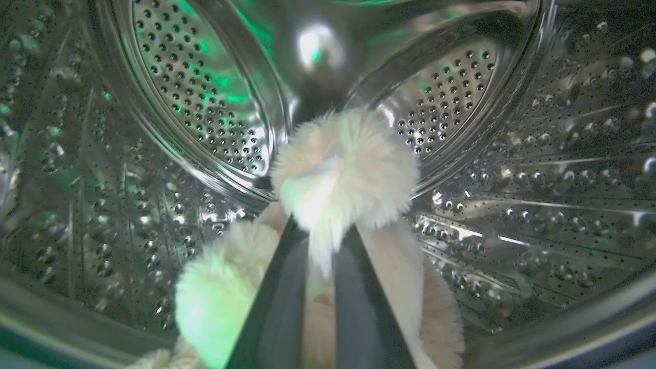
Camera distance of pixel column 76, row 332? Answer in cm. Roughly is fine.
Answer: 13 centimetres
